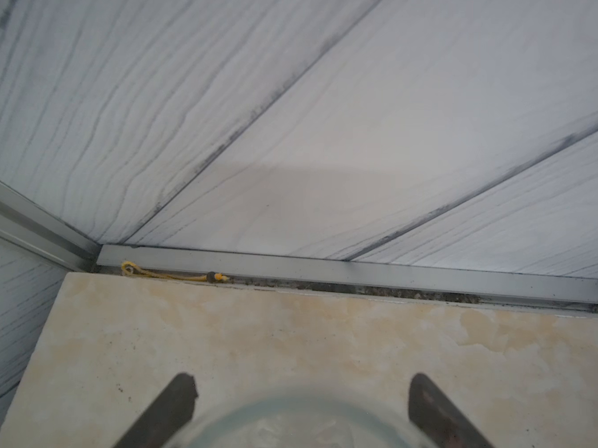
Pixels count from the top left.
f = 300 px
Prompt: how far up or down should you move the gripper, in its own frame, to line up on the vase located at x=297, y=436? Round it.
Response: Move the gripper 15 centimeters down.

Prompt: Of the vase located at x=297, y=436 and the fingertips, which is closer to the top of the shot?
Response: The fingertips are closer to the top edge than the vase located at x=297, y=436.

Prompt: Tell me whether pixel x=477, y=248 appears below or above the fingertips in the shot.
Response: In the shot, pixel x=477, y=248 is above the fingertips.

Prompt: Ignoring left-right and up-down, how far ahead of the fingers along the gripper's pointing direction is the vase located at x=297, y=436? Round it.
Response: 6 centimeters from the fingertips.

